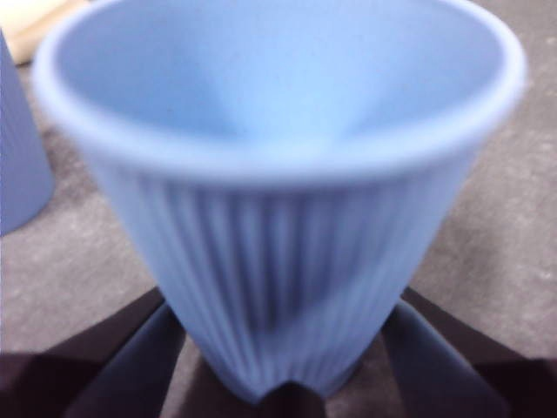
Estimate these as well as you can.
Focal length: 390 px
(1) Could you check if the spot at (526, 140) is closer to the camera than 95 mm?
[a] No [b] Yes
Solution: a
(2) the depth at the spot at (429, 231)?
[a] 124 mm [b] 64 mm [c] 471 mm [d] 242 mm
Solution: b
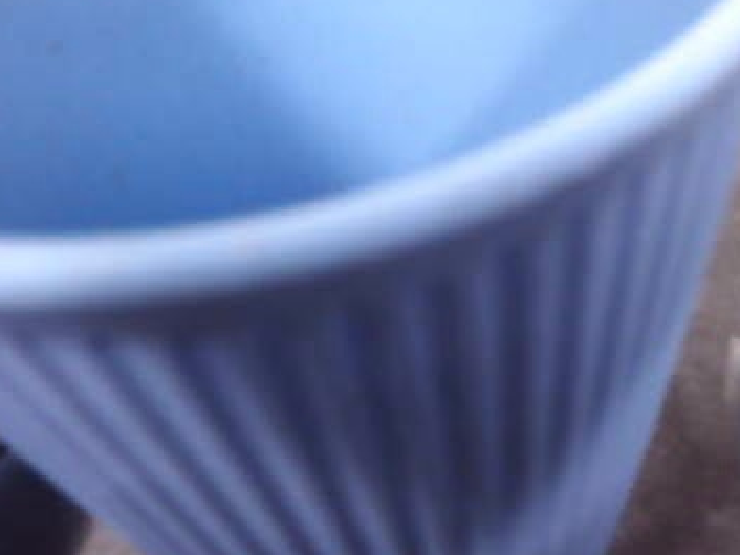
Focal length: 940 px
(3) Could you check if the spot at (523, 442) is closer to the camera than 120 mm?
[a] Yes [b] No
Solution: a
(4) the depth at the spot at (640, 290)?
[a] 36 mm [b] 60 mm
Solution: b
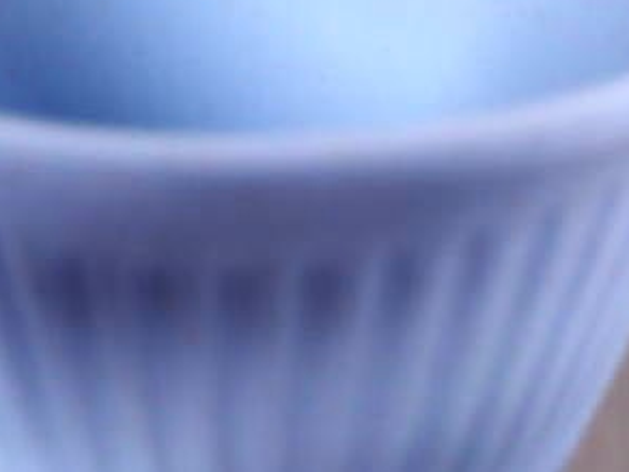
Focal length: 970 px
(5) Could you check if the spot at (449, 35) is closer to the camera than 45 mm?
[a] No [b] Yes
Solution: a
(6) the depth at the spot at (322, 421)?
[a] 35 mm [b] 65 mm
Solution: b
